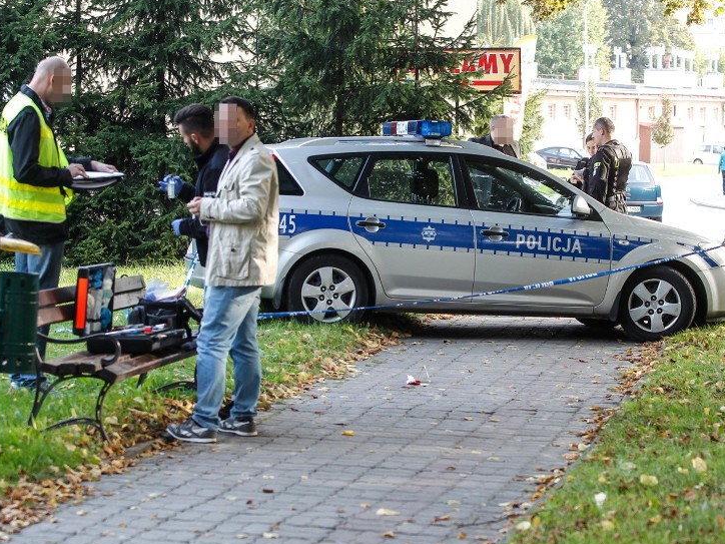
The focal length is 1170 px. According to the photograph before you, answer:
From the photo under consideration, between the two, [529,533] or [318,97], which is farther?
[318,97]

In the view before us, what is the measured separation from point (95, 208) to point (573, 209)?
860cm

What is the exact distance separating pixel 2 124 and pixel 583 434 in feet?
13.4

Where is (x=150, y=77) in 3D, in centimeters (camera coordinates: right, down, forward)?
(-312, -286, 1727)

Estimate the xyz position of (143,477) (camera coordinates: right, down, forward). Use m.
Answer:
(-1.14, 1.07, 6.08)

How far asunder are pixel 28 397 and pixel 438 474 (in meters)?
2.64

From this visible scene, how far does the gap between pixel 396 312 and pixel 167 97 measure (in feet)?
24.9

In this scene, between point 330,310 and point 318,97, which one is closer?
point 330,310

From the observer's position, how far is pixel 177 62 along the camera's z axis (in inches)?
689

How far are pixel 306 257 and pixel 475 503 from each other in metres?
5.28

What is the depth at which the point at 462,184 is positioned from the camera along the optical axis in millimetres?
10892

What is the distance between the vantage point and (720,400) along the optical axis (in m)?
7.69

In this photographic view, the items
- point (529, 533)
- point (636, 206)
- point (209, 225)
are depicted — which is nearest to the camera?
point (529, 533)

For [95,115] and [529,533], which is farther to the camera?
[95,115]

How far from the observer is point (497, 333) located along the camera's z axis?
1163 cm

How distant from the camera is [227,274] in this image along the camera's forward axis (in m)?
6.69

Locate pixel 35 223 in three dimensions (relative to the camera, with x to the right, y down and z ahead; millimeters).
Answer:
(-2039, -300, 7325)

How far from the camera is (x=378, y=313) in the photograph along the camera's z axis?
452 inches

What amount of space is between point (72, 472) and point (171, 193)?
1.93 m

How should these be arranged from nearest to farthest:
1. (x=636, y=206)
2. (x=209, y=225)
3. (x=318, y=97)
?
(x=209, y=225), (x=318, y=97), (x=636, y=206)

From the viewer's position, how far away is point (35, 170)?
23.4ft

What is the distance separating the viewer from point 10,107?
729 cm

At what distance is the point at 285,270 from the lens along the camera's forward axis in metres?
10.6
